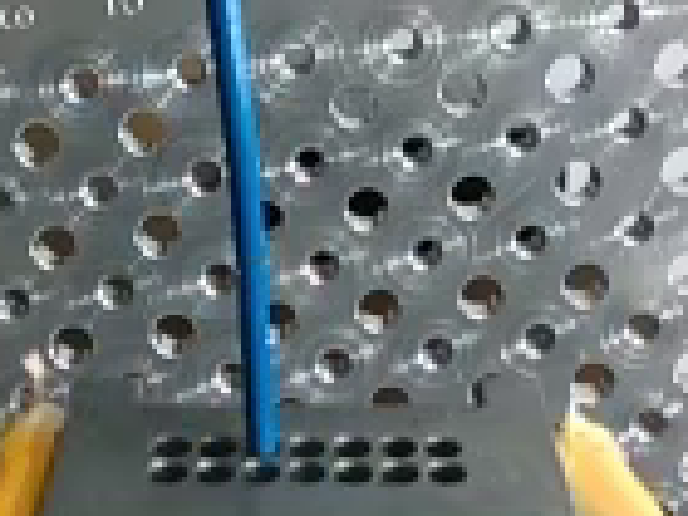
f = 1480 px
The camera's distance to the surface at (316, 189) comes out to 11.0 in.
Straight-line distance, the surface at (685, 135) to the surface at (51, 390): 5.1 in.
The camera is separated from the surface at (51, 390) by 11.3 in.
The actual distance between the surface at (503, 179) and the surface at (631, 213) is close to 1.0 in.
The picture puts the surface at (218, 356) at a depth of 11.3 in.
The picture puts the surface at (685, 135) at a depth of 11.0 in.
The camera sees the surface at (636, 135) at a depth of 11.0 in.
